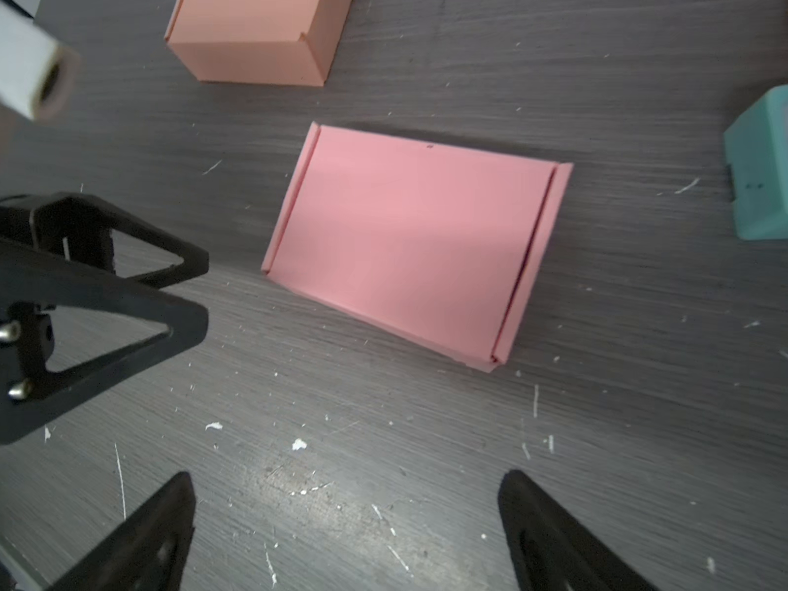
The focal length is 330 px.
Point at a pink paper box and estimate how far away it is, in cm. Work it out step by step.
Position in the image: (415, 226)
Opposite edges: (289, 187), (537, 271)
Apparent size = sqrt((537 - 289)^2 + (271 - 187)^2) = 262 px
Real size: about 15.5 cm
Depth = focal length * real size / apparent size = 330 * 15.5 / 262 = 19.5 cm
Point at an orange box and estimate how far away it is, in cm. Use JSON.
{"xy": [260, 42], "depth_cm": 25.6}
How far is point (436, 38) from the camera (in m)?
0.249
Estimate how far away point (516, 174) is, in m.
0.173
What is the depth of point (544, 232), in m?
0.164
